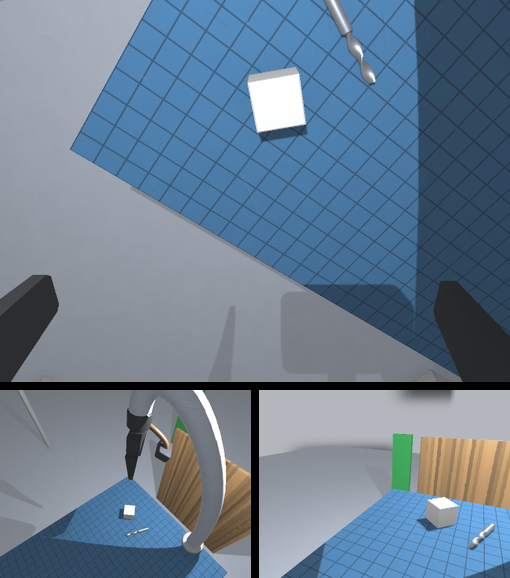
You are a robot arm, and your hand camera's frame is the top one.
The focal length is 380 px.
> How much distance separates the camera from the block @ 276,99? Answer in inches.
approx. 14.8 inches
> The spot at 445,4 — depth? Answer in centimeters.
approx. 37.9 centimeters
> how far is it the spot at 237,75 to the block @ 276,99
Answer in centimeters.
approx. 6.7 centimeters
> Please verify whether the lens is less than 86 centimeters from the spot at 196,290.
nope
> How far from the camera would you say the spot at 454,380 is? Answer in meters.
approx. 1.584 meters
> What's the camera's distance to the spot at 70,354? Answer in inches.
approx. 60.4 inches
